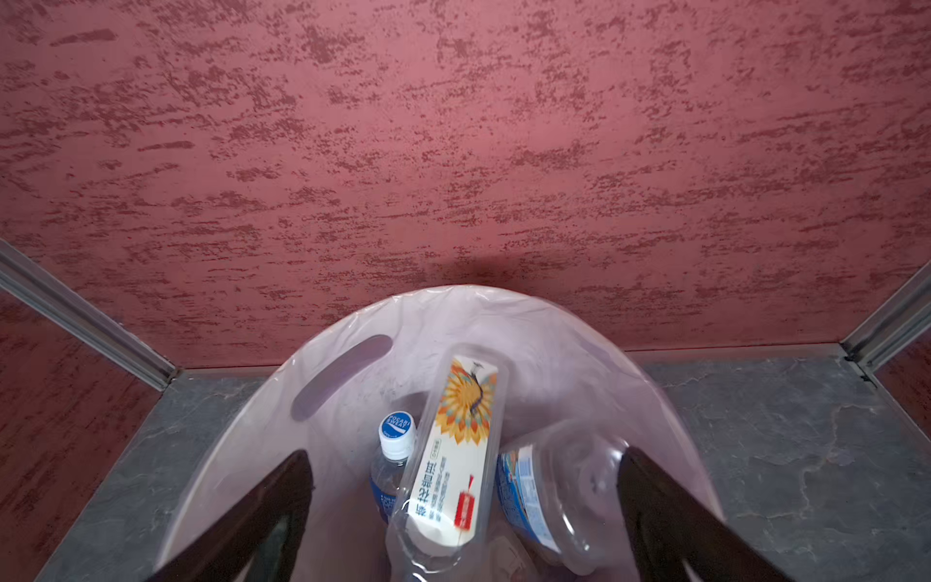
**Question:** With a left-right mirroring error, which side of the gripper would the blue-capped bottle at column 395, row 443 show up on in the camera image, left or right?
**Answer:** right

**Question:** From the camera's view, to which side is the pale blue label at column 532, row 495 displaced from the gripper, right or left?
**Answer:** right

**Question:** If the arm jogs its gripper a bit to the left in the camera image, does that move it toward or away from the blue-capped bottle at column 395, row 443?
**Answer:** toward

